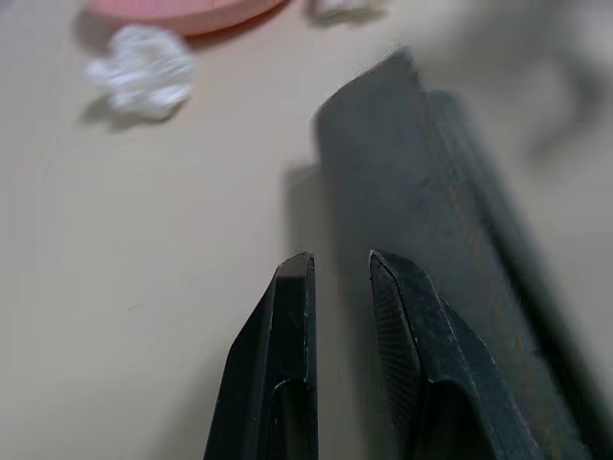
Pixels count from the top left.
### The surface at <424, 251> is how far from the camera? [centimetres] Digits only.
10.2

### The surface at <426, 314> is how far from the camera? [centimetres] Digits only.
6.8

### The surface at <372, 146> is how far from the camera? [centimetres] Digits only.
12.6

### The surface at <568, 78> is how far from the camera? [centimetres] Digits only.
20.2

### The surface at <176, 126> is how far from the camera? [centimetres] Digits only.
22.1

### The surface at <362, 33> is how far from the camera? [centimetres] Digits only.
25.2

